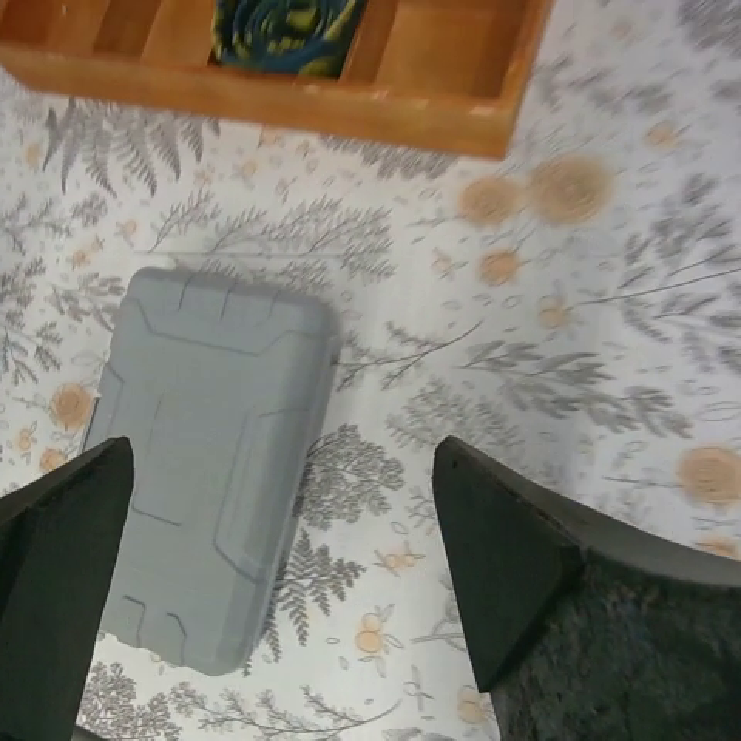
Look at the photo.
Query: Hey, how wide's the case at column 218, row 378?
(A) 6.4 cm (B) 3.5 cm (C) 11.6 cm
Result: C
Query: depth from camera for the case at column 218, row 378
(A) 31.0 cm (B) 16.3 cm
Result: A
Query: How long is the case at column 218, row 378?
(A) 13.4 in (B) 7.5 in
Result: B
